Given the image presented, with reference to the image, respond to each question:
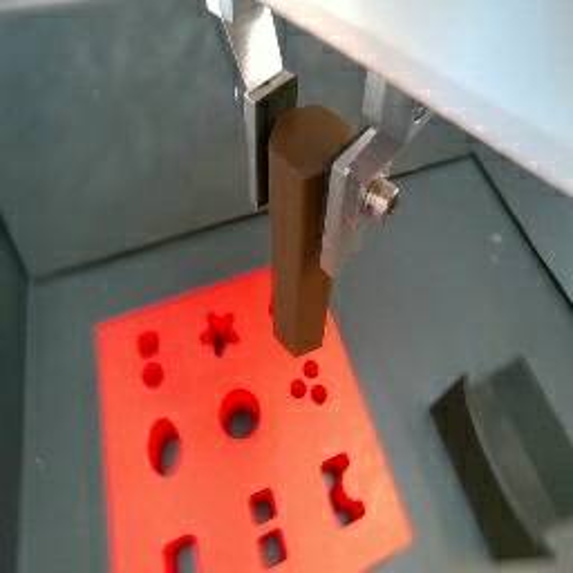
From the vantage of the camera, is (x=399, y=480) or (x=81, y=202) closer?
(x=399, y=480)

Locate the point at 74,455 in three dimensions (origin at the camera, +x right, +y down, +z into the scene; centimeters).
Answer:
(-20.2, 12.3, 34.2)

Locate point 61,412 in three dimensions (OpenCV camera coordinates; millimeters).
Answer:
(-224, 96, 357)

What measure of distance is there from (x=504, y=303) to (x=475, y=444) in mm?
190

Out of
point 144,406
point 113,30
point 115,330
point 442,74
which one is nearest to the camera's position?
point 442,74

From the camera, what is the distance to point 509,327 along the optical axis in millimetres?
430

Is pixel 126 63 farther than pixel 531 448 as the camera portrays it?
Yes

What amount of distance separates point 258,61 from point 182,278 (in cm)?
33.1

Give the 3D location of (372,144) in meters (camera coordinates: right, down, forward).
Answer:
(0.029, -0.033, 0.108)

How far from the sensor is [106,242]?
0.43m

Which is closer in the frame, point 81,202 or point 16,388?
point 16,388

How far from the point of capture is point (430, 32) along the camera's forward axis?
63 mm

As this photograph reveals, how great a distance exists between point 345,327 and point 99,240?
1.011 feet

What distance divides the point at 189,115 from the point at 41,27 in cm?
16.1

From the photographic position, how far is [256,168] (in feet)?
0.45

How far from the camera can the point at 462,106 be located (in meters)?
0.07

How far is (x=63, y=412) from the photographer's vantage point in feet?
1.17

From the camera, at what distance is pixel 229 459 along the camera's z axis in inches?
11.90

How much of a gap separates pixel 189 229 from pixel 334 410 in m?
0.25

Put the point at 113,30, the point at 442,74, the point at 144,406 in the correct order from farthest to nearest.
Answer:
the point at 113,30, the point at 144,406, the point at 442,74

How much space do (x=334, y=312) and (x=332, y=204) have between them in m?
0.32

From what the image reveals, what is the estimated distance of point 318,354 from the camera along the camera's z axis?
0.35 m

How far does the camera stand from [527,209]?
0.51m
